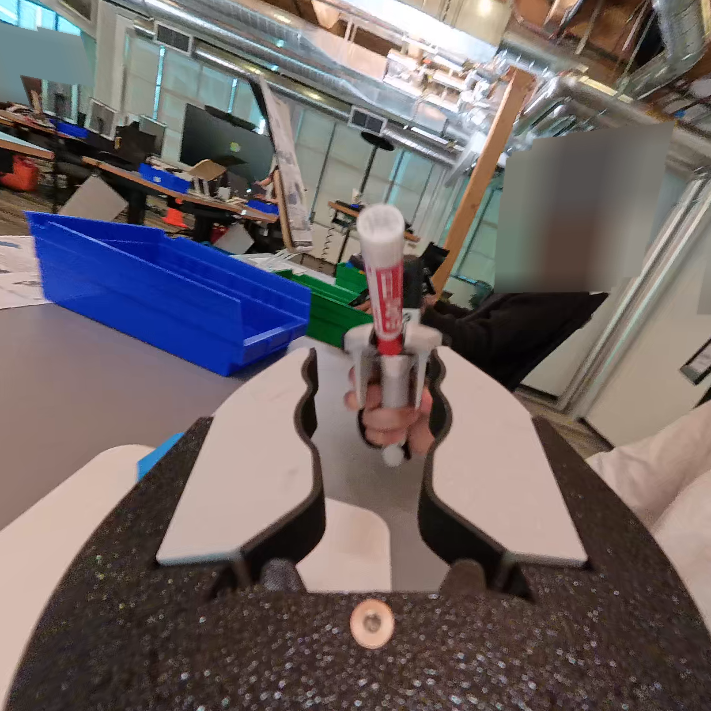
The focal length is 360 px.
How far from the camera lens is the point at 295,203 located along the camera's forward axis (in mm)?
1228

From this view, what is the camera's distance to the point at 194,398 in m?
0.384

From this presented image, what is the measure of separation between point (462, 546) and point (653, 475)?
41.1 centimetres

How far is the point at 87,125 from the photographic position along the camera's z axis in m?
4.021

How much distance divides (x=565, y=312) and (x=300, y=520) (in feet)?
3.386

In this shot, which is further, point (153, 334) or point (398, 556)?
point (153, 334)

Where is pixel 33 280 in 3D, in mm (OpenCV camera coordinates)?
(-443, -101, 528)

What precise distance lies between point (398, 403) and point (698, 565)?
0.250 meters

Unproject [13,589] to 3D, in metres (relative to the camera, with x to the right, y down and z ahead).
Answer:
(-0.168, 0.116, 0.178)

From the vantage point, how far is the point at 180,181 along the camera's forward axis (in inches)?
122.83

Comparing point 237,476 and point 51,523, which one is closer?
point 237,476

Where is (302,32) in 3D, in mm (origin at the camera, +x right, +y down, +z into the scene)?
(-595, -3773, 4511)

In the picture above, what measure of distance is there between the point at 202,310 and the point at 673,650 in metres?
0.442

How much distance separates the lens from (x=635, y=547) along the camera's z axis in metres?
0.057

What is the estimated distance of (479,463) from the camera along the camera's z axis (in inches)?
2.97

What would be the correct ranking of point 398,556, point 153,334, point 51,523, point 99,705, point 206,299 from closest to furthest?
point 99,705 → point 51,523 → point 398,556 → point 206,299 → point 153,334

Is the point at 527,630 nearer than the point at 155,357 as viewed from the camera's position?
Yes

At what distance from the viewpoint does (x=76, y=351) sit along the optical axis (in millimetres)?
396

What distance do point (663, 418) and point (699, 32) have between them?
254.5 cm

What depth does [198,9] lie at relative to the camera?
15.392ft

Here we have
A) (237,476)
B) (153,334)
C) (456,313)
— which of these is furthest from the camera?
(456,313)

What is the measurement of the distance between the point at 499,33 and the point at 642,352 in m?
2.914

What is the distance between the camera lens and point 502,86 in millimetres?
3917
